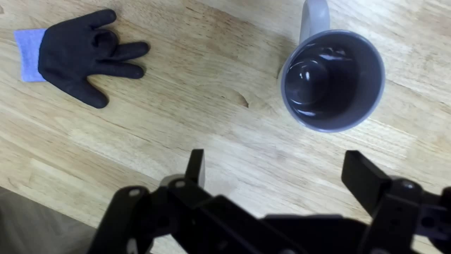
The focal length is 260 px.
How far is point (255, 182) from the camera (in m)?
0.374
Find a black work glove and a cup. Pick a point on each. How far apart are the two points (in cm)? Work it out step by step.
Black work glove: pixel (82, 53), depth ≈ 34.8 cm
Cup: pixel (331, 79), depth ≈ 31.9 cm
Difference in the image plane ≈ 32.6 cm
Depth difference = 34.8 − 31.9 = 2.9 cm
Straight-line distance = √(difference in the image plane² + depth difference²) = √(32.6² + 2.9²) = 32.7 cm
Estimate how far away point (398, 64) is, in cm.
32.4
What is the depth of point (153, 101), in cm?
36.8
